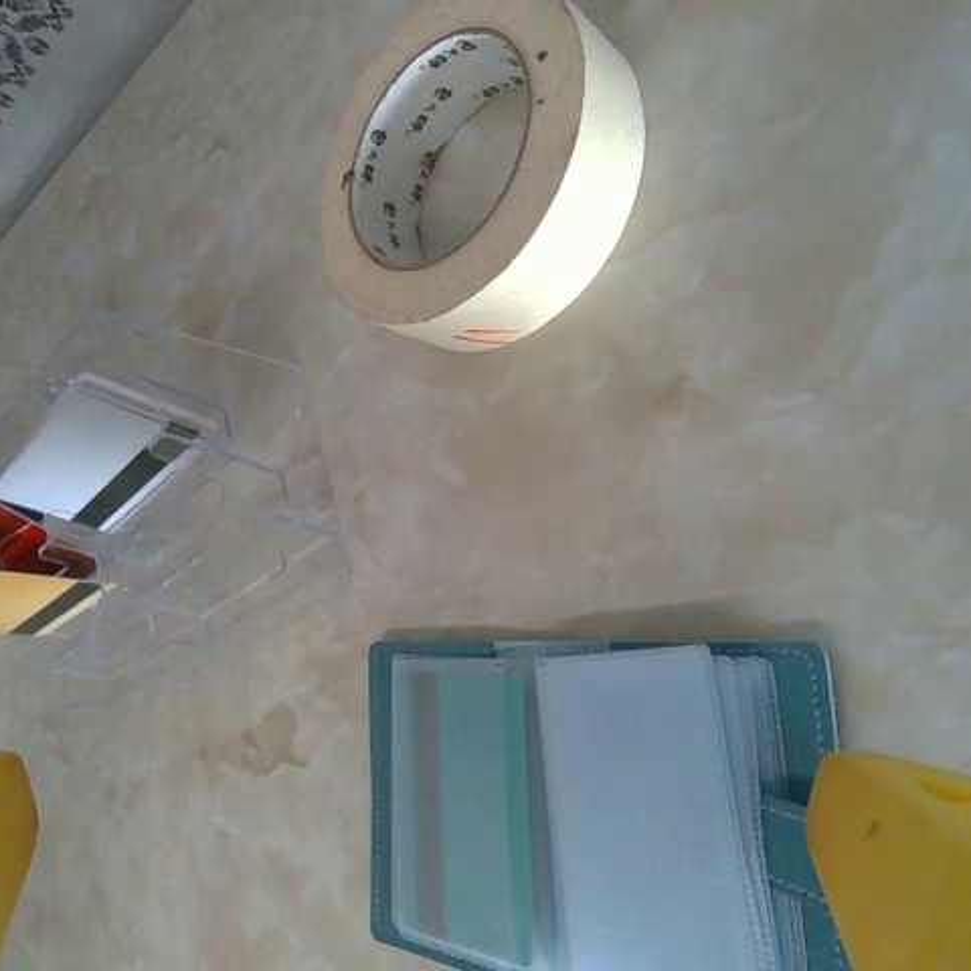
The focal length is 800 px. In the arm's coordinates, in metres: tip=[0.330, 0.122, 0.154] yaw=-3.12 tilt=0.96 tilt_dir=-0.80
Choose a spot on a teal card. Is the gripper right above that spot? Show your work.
Teal card: pixel (468, 810)
Where the gripper would land: (818, 718)
Error right in the image ≈ -0.107 m
Error up in the image ≈ -0.033 m
Image right, in the arm's axes = (cos(yaw), sin(yaw)) = (cos(-3.12), sin(-3.12)) = (-1.000, -0.022)
Image up, in the arm's axes = (-sin(yaw), cos(yaw)) = (0.022, -1.000)
Move = error right * image right + error up * image up = -0.107 * (-1.000, -0.022) + (-0.033) * (0.022, -1.000) = (0.106, 0.035) m
Target = tip + move = (0.330, 0.122) + (0.106, 0.035) = (0.436, 0.157) m
Length of the move = sqrt(0.106^2 + 0.035^2) = 0.112 m
Lined up (within 0.02 m)? 0.112 >= 0.02, so no
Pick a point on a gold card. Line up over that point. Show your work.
Gold card: pixel (15, 601)
Where the gripper would land: (818, 718)
Error right in the image ≈ -0.321 m
Error up in the image ≈ 0.041 m
Image right, in the arm's axes = (cos(yaw), sin(yaw)) = (cos(-3.12), sin(-3.12)) = (-1.000, -0.022)
Image up, in the arm's axes = (-sin(yaw), cos(yaw)) = (0.022, -1.000)
Move = error right * image right + error up * image up = -0.321 * (-1.000, -0.022) + 0.041 * (0.022, -1.000) = (0.322, -0.034) m
Target = tip + move = (0.330, 0.122) + (0.322, -0.034) = (0.652, 0.088) m
Length of the move = sqrt(0.322^2 + (-0.034)^2) = 0.324 m
Already lined up (within 0.02 m)? 0.324 >= 0.02, so no
